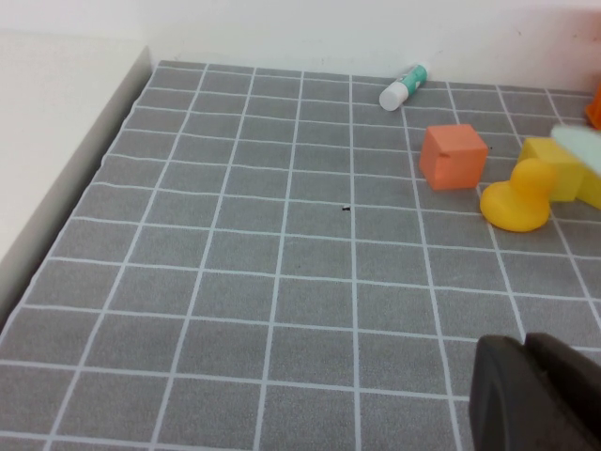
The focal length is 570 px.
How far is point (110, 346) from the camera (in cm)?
32.2
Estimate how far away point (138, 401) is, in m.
0.296
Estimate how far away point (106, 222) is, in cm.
40.4
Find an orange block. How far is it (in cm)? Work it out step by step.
Location: (453, 155)
Opposite edges: (420, 157), (485, 157)
Size in the image = 485 − 420 = 65 px
Real size ≈ 5.1 cm
Distance from the camera = focal length × real size / size in the image = 570 × 5.1 / 65 = 44.7 cm
